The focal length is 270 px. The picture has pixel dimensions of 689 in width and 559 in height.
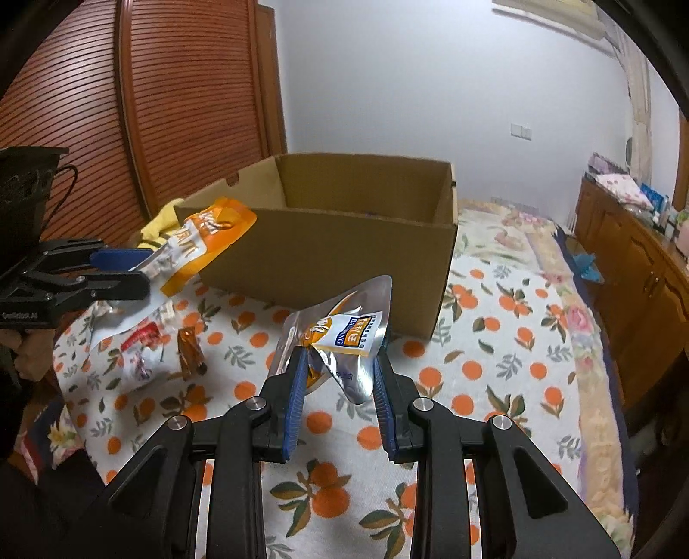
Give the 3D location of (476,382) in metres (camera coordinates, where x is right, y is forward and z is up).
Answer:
(0.125, 0.203, -0.088)

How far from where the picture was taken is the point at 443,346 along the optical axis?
240mm

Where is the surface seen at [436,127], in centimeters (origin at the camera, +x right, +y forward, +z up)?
(73.1, 161.0, 115.8)

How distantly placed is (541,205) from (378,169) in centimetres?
201.0

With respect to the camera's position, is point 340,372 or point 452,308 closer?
point 340,372

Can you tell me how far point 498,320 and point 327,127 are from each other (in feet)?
7.06

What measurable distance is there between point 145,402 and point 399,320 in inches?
10.67

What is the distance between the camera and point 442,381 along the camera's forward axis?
8.29 inches

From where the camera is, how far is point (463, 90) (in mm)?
1335

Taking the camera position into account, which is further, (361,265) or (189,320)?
(189,320)

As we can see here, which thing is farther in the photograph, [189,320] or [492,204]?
[492,204]

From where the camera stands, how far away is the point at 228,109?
0.91 metres

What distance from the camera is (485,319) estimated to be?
0.26 metres

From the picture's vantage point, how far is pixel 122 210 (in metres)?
0.67

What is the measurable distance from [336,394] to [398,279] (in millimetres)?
110

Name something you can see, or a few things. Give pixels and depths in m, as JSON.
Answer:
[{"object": "red-and-white packet", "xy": [137, 348], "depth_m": 0.253}, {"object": "orange-print bedspread", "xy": [495, 365], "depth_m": 0.214}, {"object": "crumpled silver packet", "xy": [344, 339], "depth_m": 0.117}]

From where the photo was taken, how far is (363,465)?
160mm

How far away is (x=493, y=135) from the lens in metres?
1.45
